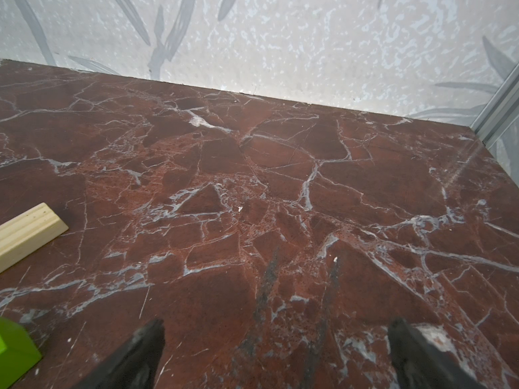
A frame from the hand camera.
Q: In 3D, how far are the fingertips from the grooved tan block? In millimeters, please.
A: ~217 mm.
